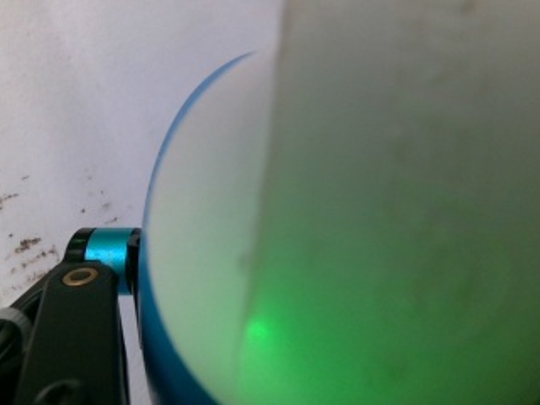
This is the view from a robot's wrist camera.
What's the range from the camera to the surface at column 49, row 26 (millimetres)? 250
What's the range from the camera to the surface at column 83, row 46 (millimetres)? 250
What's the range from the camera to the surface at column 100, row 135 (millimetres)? 240
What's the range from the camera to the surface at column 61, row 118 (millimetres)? 239
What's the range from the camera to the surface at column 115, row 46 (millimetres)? 252
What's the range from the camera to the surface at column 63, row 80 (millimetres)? 244
